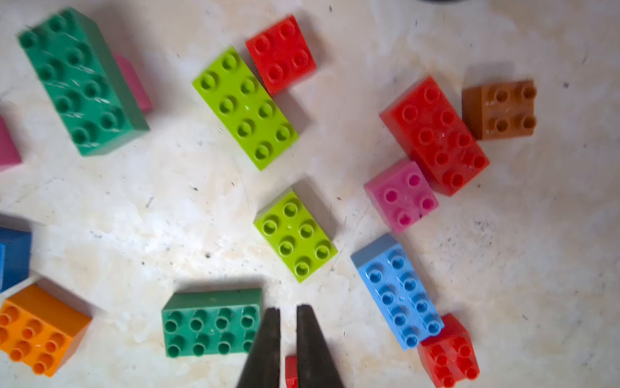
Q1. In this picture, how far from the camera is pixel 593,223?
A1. 21.7 cm

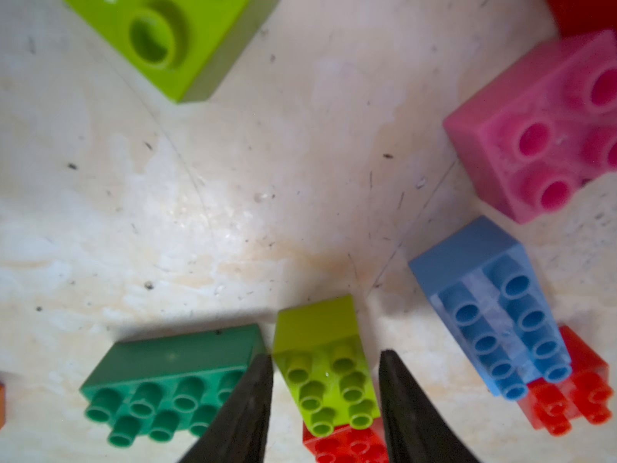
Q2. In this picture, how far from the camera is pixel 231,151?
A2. 8.2 cm

